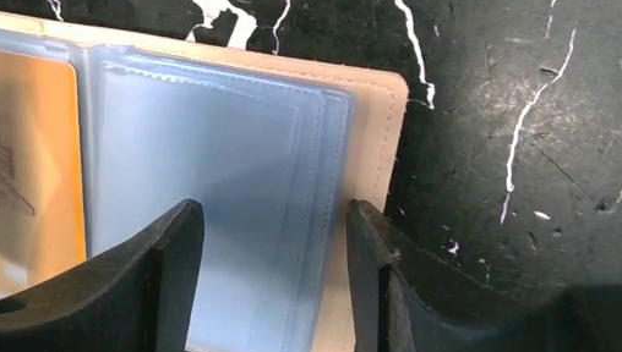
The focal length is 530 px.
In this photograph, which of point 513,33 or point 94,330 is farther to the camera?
point 513,33

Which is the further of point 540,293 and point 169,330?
point 540,293

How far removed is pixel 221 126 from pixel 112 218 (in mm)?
46

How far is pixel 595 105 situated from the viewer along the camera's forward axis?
13.1 centimetres

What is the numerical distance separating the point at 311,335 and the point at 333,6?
102 mm

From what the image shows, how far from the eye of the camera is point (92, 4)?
142 millimetres

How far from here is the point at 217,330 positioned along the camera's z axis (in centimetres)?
17.5

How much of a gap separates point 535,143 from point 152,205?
0.352ft

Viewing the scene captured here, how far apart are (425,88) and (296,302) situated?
3.02 inches

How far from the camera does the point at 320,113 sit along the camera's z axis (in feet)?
0.462

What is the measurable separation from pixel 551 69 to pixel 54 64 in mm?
129

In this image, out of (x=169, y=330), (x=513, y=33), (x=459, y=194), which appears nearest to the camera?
(x=169, y=330)

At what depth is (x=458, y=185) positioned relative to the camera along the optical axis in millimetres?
146

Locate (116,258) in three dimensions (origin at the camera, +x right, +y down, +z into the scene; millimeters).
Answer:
(-36, 15, 98)

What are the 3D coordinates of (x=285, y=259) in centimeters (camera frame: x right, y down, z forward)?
(-0.8, 2.5, 16.0)

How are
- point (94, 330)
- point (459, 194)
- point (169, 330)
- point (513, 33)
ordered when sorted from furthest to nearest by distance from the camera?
point (459, 194), point (513, 33), point (169, 330), point (94, 330)

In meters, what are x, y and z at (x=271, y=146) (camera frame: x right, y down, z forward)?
(-0.011, -0.008, 0.146)

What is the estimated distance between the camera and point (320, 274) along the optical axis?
162 mm

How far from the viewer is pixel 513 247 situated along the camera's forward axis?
15.2 cm

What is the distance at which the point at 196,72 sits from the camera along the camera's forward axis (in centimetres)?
13.8

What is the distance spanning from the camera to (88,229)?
160 mm

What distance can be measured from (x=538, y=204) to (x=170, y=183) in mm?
102
